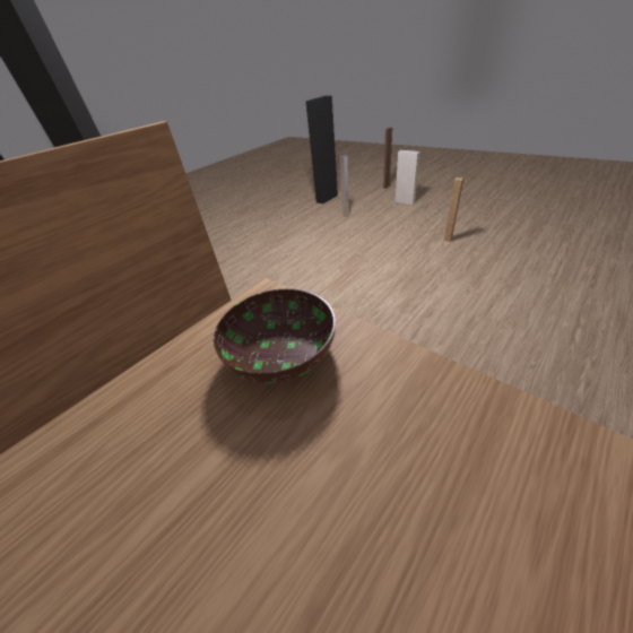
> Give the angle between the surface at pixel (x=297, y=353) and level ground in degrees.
0
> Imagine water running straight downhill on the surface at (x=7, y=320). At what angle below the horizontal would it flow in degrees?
90
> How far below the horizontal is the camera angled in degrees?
41
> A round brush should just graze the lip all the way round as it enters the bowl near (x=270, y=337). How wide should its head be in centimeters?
23.9
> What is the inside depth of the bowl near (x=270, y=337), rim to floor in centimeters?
7.0
